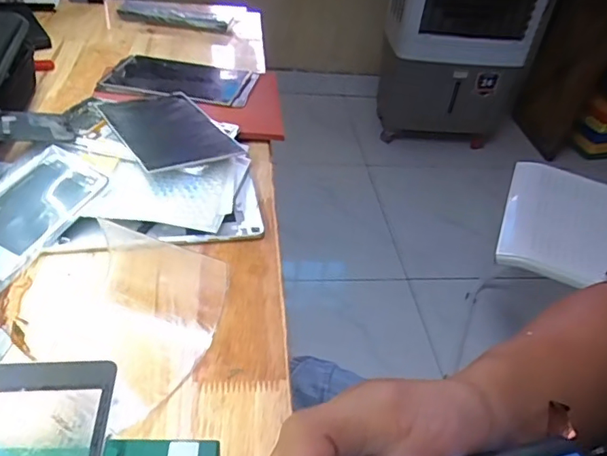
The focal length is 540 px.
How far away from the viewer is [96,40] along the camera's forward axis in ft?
2.639

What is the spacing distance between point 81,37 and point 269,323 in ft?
1.982

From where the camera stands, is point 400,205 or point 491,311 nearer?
point 491,311

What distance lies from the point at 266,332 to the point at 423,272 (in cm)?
124.7

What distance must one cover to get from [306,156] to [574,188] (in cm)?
96.4

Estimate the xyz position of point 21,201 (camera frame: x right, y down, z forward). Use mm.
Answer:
(-262, -25, 495)

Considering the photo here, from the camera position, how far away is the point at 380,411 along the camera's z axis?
0.630 feet

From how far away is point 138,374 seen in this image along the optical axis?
39.4 centimetres

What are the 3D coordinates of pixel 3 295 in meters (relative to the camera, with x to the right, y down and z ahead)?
(-0.245, 0.055, 0.436)

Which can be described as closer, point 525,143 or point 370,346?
point 370,346

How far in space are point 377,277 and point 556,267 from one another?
514 millimetres

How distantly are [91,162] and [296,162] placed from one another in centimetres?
133.7

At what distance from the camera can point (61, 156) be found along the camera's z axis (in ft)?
1.755

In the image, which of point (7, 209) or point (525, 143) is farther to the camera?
point (525, 143)

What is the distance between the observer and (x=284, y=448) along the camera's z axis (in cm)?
18.5

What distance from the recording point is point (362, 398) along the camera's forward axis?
0.636 ft

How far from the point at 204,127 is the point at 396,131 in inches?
55.92

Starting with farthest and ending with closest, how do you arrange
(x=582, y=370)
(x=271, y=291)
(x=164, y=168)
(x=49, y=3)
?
(x=49, y=3)
(x=164, y=168)
(x=271, y=291)
(x=582, y=370)

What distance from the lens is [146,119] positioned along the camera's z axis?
24.82 inches

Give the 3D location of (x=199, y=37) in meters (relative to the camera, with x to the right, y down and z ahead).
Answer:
(-0.169, -0.309, 0.867)

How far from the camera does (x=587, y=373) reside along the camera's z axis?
0.293 meters

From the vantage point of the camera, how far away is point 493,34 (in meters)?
1.493

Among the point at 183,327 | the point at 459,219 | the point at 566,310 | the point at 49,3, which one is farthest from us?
the point at 459,219
